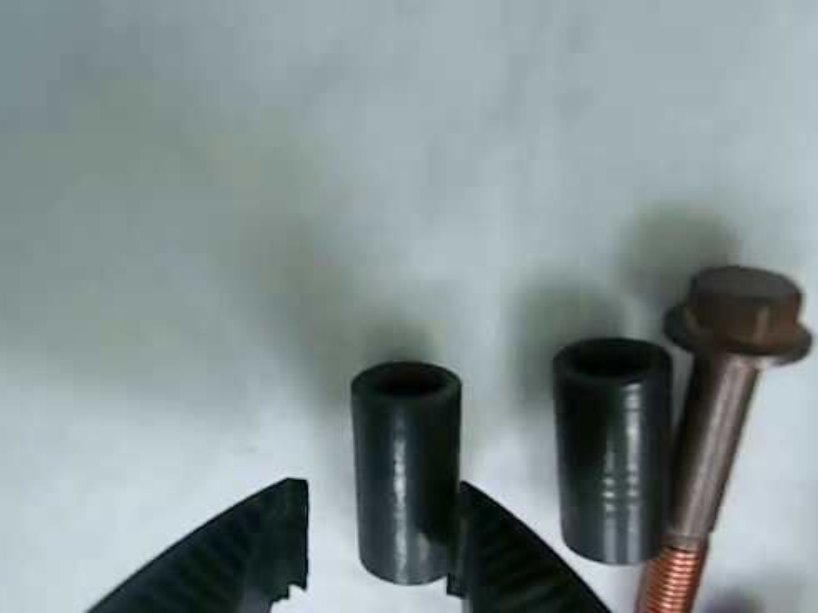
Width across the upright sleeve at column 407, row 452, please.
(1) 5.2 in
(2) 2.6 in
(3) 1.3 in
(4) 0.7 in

4

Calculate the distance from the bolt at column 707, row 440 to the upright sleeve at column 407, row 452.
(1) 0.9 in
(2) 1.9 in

2

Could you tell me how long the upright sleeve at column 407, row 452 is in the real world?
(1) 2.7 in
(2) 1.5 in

2

